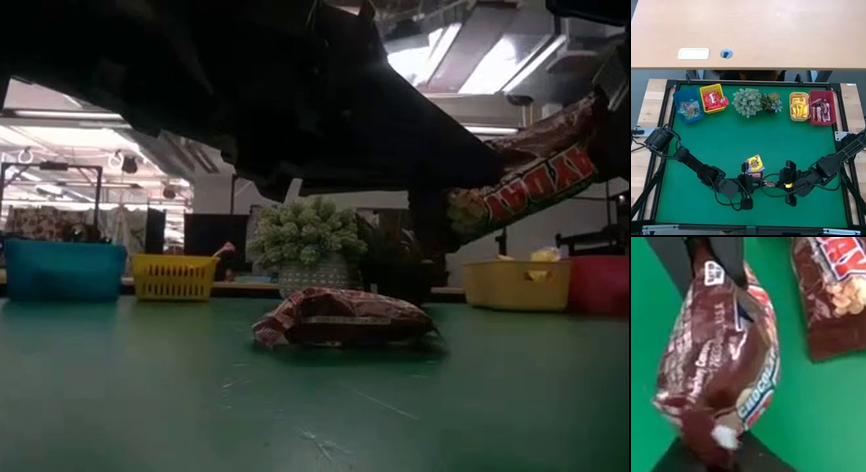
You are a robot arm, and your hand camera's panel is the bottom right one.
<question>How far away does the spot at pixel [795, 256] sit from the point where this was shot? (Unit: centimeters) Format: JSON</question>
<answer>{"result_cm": 20.0}</answer>
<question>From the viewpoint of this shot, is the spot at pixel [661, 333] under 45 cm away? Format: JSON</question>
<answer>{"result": true}</answer>
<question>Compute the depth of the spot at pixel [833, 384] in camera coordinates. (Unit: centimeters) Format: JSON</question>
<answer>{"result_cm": 19.4}</answer>
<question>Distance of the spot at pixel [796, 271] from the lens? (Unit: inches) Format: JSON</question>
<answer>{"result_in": 7.8}</answer>
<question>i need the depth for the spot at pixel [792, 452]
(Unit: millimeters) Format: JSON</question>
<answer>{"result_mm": 185}</answer>
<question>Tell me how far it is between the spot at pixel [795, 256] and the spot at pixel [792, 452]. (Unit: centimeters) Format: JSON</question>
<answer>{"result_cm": 8.0}</answer>
